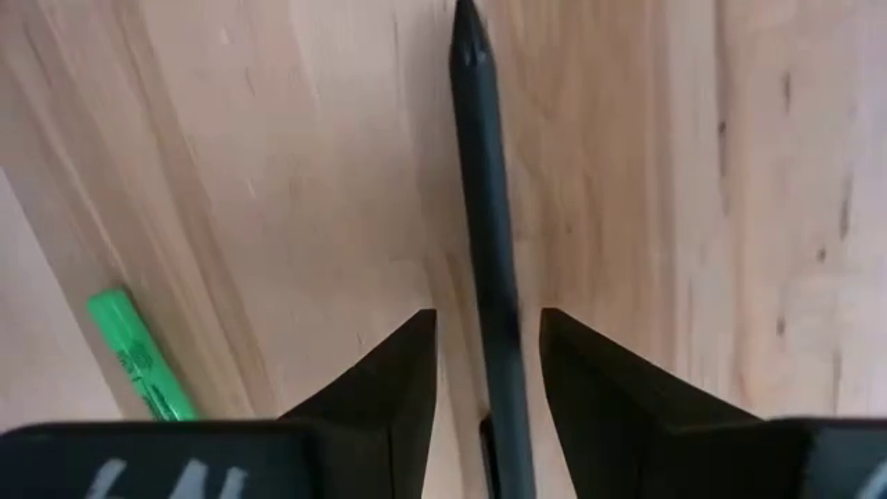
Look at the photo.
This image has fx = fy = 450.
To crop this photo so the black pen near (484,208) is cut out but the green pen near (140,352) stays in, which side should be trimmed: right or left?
right
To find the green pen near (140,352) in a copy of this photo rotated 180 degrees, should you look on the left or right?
right
